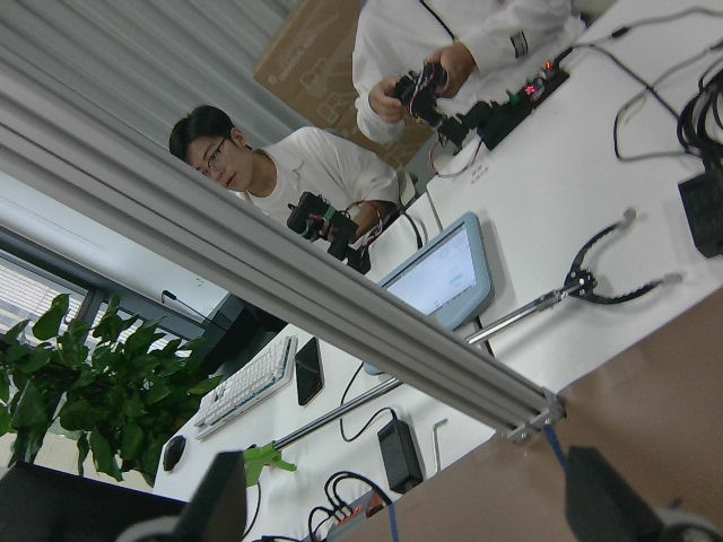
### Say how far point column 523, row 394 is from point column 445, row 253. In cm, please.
44.4 cm

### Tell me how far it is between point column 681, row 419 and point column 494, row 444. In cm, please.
20.1 cm

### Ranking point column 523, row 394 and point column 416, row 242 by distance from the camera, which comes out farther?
Point column 416, row 242

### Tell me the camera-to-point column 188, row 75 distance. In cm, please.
308.9 cm

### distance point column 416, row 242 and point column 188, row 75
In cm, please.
255.5 cm

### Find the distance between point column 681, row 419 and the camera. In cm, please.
46.2 cm

